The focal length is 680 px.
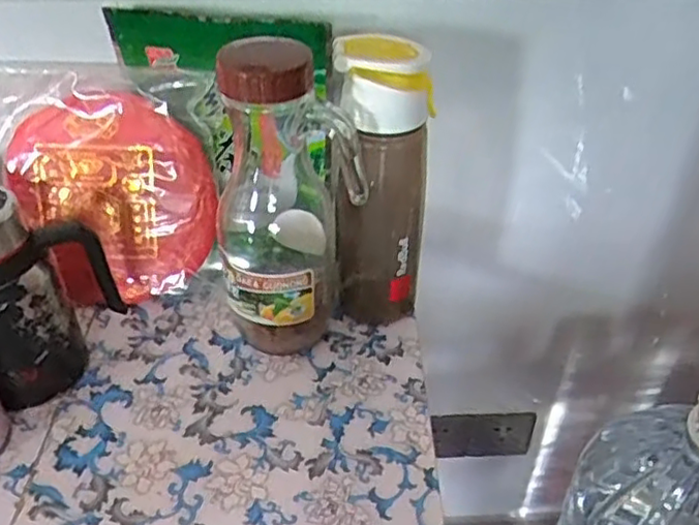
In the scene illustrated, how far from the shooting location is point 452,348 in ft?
2.622

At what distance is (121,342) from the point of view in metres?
0.593

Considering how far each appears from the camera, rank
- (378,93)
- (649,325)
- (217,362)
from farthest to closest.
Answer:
(649,325)
(217,362)
(378,93)

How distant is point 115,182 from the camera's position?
0.584 m

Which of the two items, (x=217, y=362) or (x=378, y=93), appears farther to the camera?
(x=217, y=362)

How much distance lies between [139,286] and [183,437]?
0.162 meters

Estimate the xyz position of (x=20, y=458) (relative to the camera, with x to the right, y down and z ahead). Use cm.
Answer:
(-24.4, 14.5, 50.4)

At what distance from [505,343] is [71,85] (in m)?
0.534

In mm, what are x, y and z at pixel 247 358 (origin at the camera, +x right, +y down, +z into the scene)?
(-87, 81, 579)

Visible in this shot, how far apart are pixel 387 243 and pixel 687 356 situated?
451 mm

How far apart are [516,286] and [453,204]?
0.150 metres

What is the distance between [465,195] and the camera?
2.176 ft

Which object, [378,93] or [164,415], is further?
[164,415]

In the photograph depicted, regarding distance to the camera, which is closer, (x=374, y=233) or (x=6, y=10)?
(x=6, y=10)

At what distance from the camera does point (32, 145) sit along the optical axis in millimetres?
575

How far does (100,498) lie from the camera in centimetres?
47.8

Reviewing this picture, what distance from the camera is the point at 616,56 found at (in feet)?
2.061

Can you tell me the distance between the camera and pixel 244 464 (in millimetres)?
499

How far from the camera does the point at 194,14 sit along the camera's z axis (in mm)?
514

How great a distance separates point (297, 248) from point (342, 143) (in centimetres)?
14.4

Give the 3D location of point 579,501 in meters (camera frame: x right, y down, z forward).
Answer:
(0.251, 0.261, 0.742)

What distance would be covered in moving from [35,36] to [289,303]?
29.4cm

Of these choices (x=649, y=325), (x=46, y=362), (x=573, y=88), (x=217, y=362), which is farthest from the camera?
(x=649, y=325)
